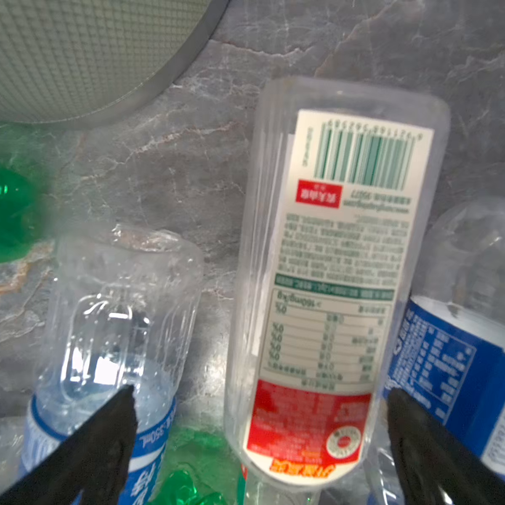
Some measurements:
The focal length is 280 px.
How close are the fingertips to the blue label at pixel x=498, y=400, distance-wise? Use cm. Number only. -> 8.0
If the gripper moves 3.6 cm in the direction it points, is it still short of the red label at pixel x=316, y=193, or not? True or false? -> False
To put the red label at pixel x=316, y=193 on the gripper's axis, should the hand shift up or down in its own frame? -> up
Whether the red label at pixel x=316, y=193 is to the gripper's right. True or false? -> True
